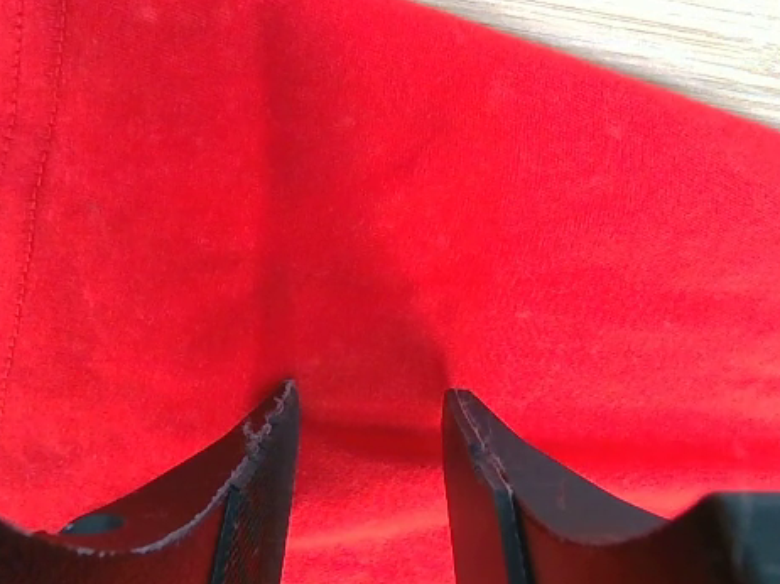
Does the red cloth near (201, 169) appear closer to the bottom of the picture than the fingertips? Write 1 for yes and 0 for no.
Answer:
0.
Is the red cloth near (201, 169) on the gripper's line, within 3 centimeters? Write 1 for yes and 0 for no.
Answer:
0
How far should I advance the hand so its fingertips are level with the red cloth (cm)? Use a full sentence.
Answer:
In the gripper's forward direction, the gap from the tips to the red cloth measures 2.3 centimeters.
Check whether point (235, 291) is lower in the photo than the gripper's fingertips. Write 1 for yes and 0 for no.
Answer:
0.
